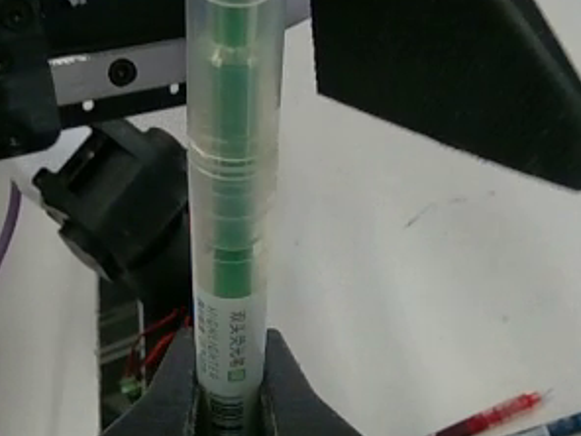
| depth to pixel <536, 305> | 449 millimeters |
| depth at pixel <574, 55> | 548 millimeters |
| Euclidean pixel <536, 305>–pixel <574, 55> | 198 millimeters |
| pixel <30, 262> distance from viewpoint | 643 millimeters |
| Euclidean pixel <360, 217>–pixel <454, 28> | 417 millimeters |
